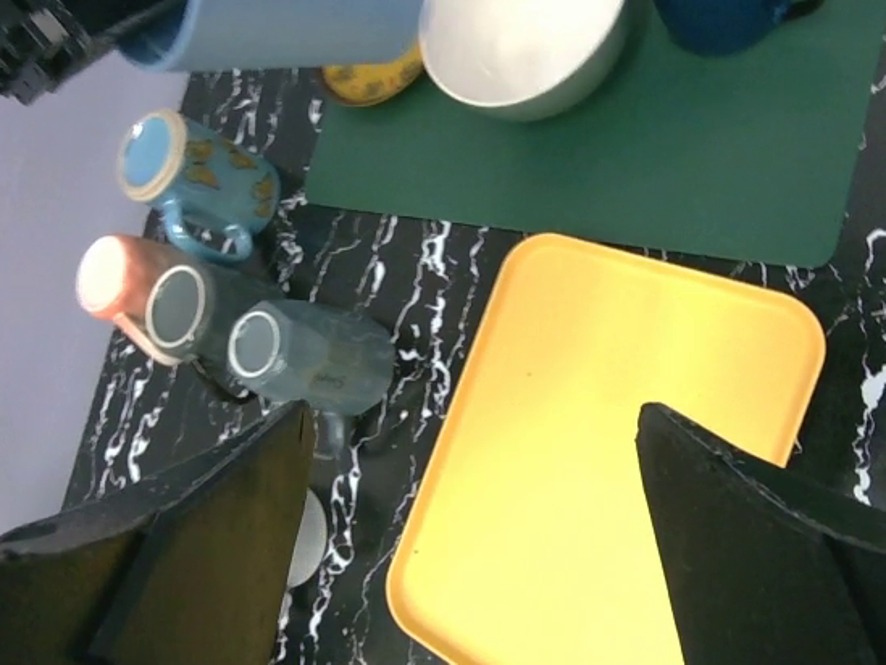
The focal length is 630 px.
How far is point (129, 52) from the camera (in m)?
0.257
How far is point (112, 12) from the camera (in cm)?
24.8
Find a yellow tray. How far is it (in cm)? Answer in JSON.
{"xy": [526, 575], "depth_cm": 43.0}
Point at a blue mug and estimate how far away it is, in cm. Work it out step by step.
Pixel: (178, 168)
Edge pixels: (167, 234), (220, 138)
Size in the image = √((220 − 167)² + (234 − 138)²) = 110 px
True size ≈ 9.7 cm
Distance from the camera = focal length × true size ÷ size in the image = 630 × 9.7 ÷ 110 = 55.6 cm
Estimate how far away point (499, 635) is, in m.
0.432
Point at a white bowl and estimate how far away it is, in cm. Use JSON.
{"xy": [523, 15], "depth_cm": 47.7}
